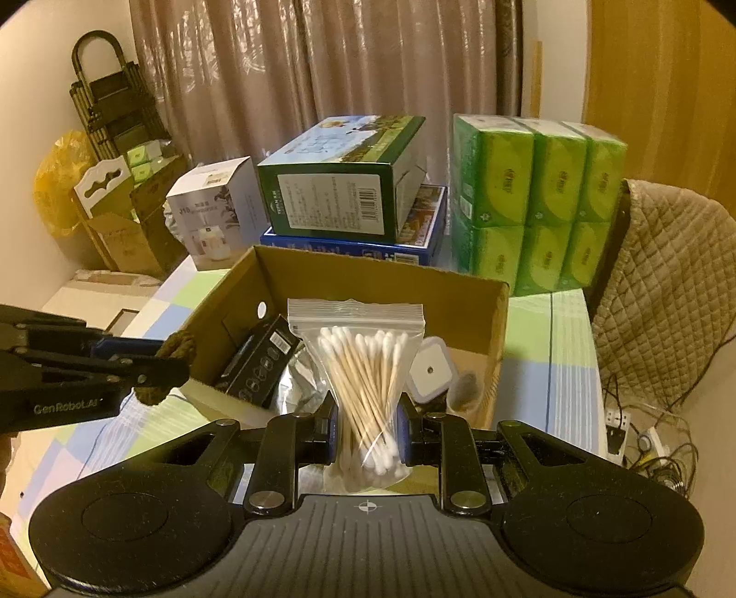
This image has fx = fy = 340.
**Question:** Where along the depth axis is point (x=311, y=220), counting from the camera?
a: 10.3 centimeters b: 49.1 centimeters c: 4.7 centimeters d: 22.5 centimeters
**Answer:** b

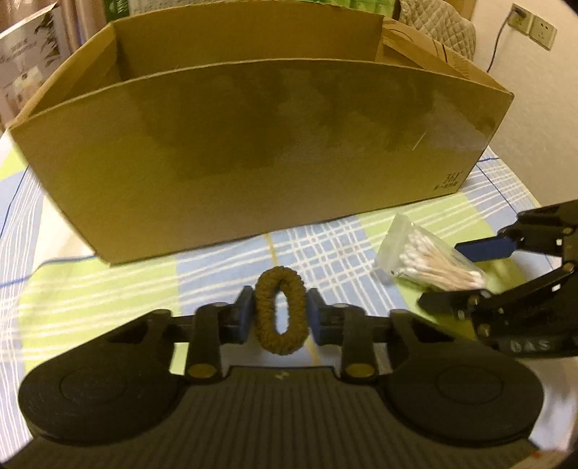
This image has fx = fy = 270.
**Question:** Where along the depth axis is point (x=473, y=43), counting from the camera?
a: 54.8 centimeters b: 106.3 centimeters
**Answer:** a

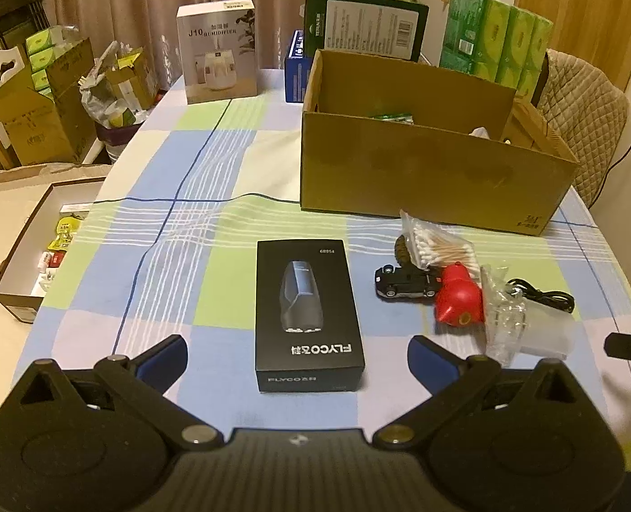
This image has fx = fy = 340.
**Question:** Where along the depth axis is point (x=399, y=63), counting from the camera?
a: 13.4 centimeters b: 24.0 centimeters c: 76.4 centimeters d: 42.8 centimeters
**Answer:** d

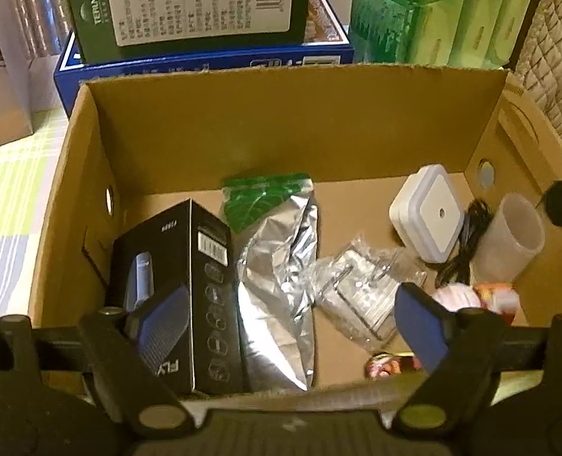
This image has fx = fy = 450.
**Question:** Where along the depth axis is point (x=110, y=267), counting from the camera?
a: 103.4 centimeters b: 68.6 centimeters c: 30.2 centimeters d: 45.6 centimeters
**Answer:** c

